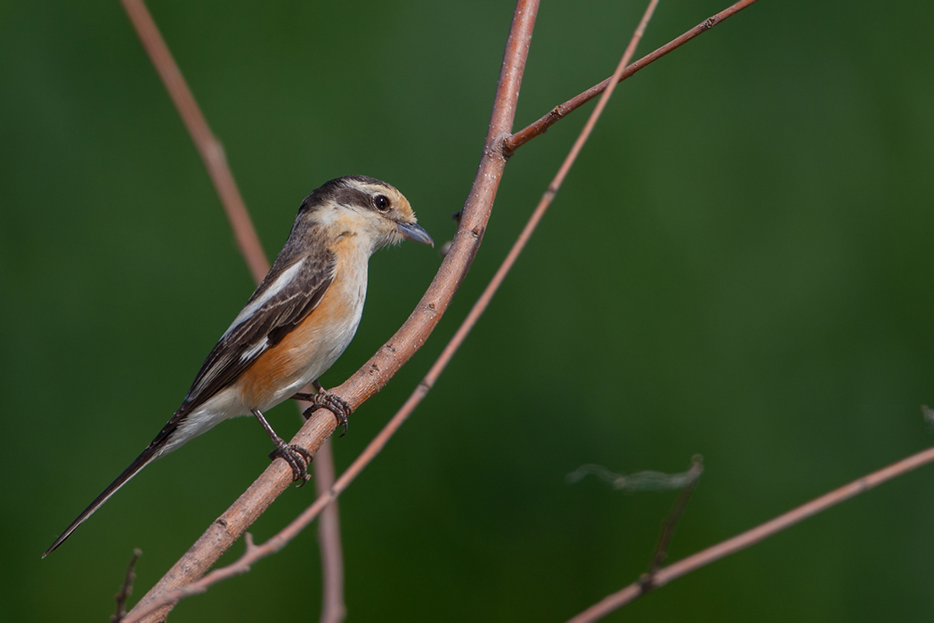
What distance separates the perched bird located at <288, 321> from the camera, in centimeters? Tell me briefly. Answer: The perched bird located at <288, 321> sits 39.1 centimeters from the camera.
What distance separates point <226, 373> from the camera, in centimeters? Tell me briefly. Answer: Point <226, 373> sits 39.1 centimeters from the camera.
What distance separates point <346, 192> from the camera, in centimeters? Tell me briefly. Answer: Point <346, 192> sits 41.3 centimeters from the camera.
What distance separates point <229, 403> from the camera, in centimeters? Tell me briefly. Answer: Point <229, 403> sits 39.5 centimeters from the camera.
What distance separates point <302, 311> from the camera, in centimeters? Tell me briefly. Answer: Point <302, 311> sits 39.1 centimeters from the camera.
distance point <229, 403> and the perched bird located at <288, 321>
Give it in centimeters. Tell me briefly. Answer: Going straight from point <229, 403> to the perched bird located at <288, 321> covers 3.4 centimeters.
